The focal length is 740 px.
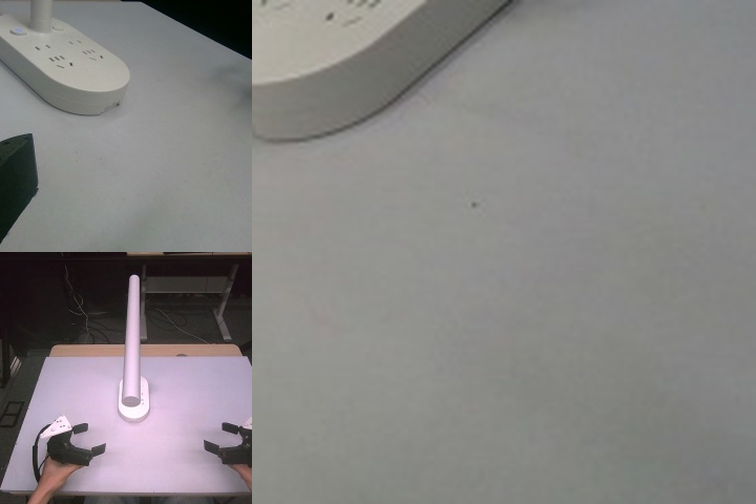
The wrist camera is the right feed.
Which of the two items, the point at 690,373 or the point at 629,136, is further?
the point at 629,136

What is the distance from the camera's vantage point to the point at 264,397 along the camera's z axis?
0.687ft

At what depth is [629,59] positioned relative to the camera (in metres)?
0.300

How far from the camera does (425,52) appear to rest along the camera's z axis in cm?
30.6

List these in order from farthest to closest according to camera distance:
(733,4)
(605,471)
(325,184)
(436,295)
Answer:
(733,4)
(325,184)
(436,295)
(605,471)

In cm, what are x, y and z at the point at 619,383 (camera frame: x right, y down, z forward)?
(2.9, 3.4, 20.1)

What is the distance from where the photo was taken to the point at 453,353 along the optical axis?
214 millimetres

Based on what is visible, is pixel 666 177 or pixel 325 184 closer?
pixel 666 177

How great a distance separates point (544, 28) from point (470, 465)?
0.205m

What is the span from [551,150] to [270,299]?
0.111m

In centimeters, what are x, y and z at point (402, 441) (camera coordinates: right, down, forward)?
(-2.7, 5.1, 19.5)

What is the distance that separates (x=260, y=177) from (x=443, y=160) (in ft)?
0.244

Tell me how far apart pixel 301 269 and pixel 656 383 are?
119mm

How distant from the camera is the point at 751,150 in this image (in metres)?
0.255

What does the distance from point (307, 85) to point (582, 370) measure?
0.151 metres

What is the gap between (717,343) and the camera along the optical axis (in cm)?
20.6

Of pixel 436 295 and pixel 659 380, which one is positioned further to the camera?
pixel 436 295

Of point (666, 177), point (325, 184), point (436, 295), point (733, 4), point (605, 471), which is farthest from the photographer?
point (733, 4)

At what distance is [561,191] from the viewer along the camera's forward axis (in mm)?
254

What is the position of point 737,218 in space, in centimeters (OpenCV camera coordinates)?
(6.8, -1.0, 23.6)

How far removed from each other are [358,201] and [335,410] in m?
0.088

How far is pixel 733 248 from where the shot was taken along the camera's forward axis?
0.228m

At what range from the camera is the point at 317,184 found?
273 mm
